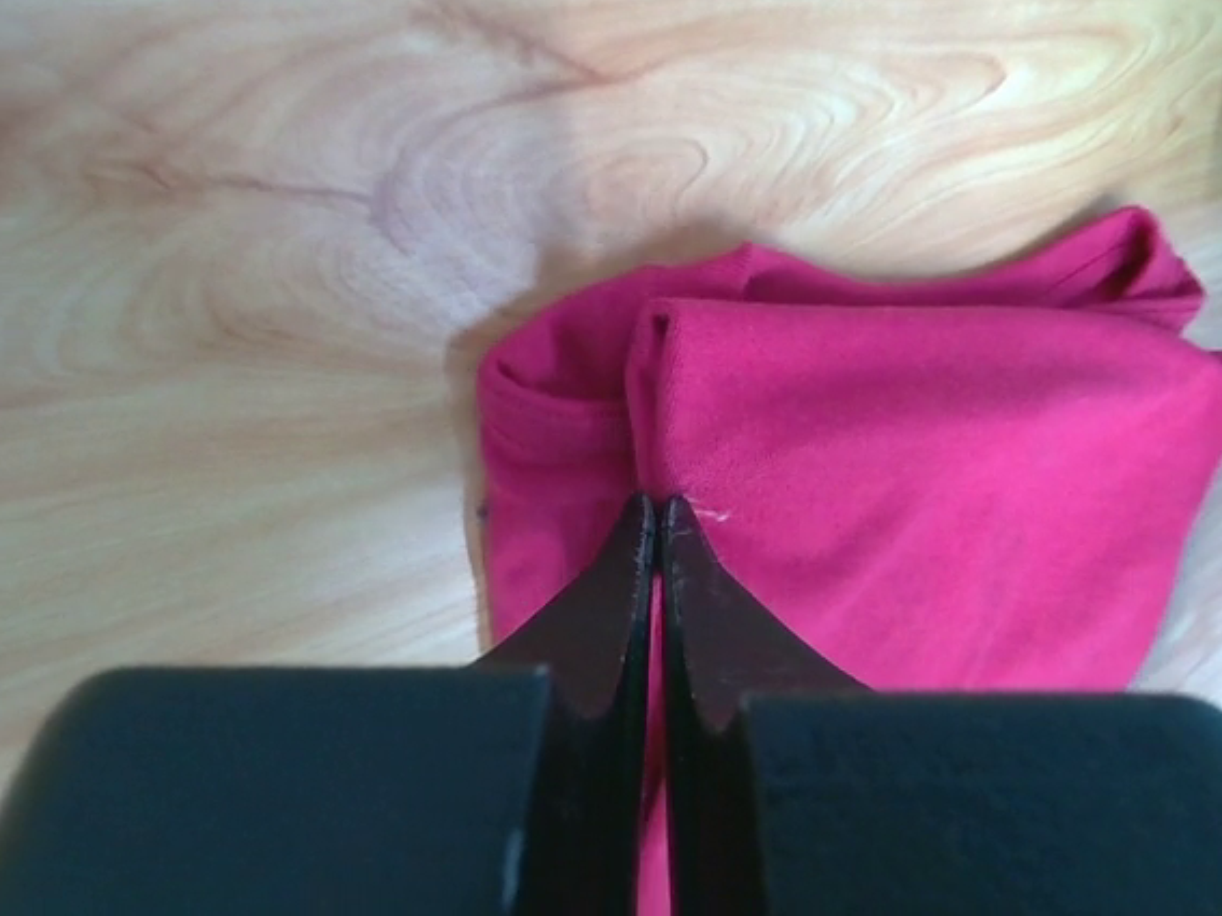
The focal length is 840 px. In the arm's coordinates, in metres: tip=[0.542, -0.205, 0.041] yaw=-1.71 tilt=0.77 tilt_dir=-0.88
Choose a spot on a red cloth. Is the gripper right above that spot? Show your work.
Red cloth: pixel (953, 475)
Spot straight below the gripper: (589, 472)
Gap right in the image ≈ 0.081 m
Gap up in the image ≈ -0.010 m
Image right, in the arm's axes = (cos(yaw), sin(yaw)) = (cos(-1.71), sin(-1.71)) = (-0.139, -0.990)
Image up, in the arm's axes = (-sin(yaw), cos(yaw)) = (0.990, -0.139)
Move = gap right · image right + gap up · image up = 0.081 · (-0.139, -0.990) + (-0.010) · (0.990, -0.139) = (-0.021, -0.079) m
Goal = tip + move = (0.542, -0.205) + (-0.021, -0.079) = (0.521, -0.284) m
Distance to move = √((-0.021)² + (-0.079)²) = 0.082 m
Lined up (within 0.02 m)? 0.082 ≥ 0.02, so no
